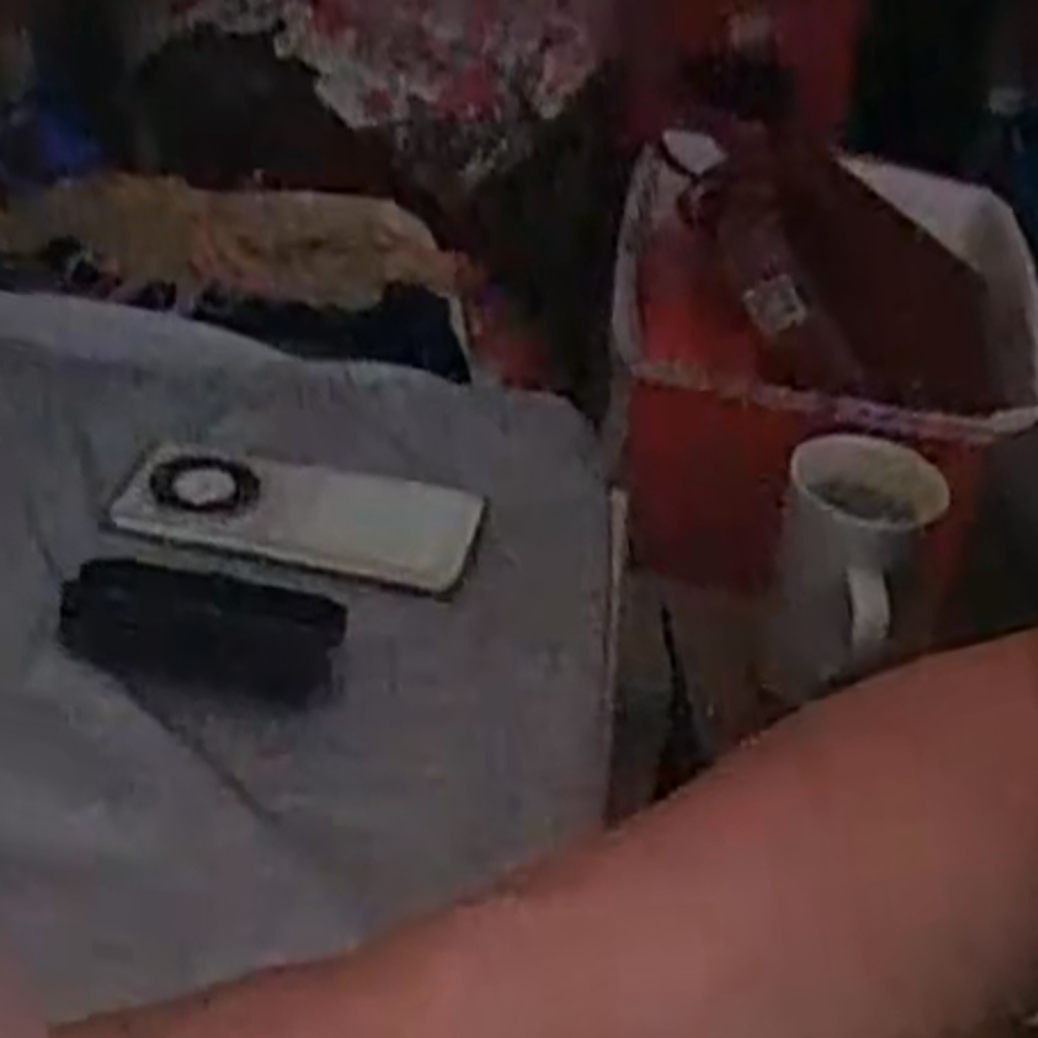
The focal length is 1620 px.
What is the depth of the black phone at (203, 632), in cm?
65.0
